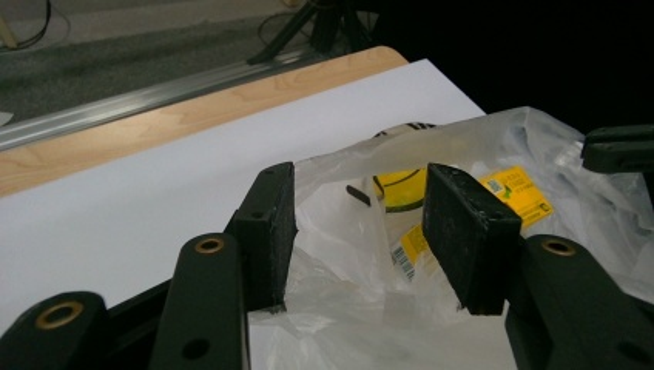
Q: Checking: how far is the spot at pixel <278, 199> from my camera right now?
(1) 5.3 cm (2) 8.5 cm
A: 2
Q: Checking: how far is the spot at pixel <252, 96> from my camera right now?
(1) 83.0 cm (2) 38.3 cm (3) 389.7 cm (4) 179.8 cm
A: 2
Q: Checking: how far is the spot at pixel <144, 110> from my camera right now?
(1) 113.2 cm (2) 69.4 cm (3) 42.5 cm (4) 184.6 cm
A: 1
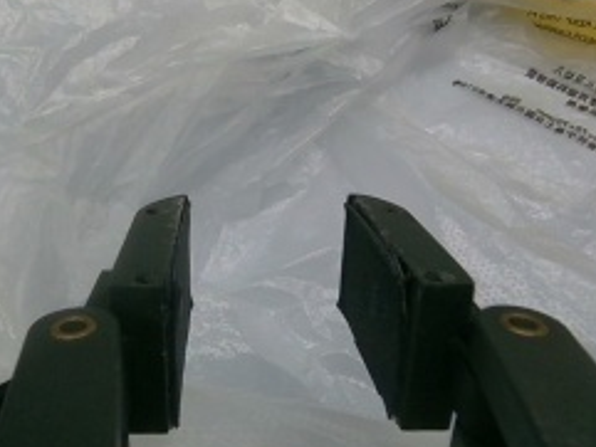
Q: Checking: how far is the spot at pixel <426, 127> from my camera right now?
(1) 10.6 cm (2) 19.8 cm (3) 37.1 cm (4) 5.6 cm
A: 2
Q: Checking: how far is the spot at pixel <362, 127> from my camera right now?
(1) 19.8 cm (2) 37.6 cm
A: 1
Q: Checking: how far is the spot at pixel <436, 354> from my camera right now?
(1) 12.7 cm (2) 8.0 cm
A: 2
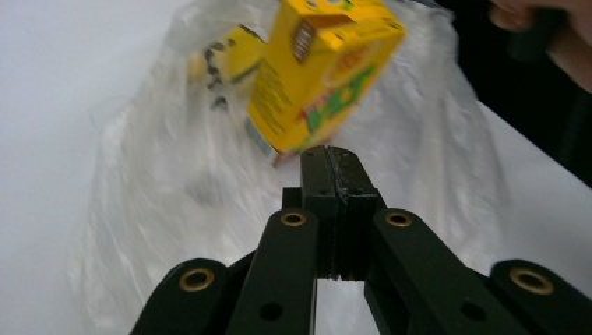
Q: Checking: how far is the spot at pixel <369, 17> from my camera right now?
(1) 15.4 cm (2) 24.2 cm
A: 1
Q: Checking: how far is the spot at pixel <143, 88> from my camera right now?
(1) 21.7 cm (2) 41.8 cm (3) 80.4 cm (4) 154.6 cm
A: 1
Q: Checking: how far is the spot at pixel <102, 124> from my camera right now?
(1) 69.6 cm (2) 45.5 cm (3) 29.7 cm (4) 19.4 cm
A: 4
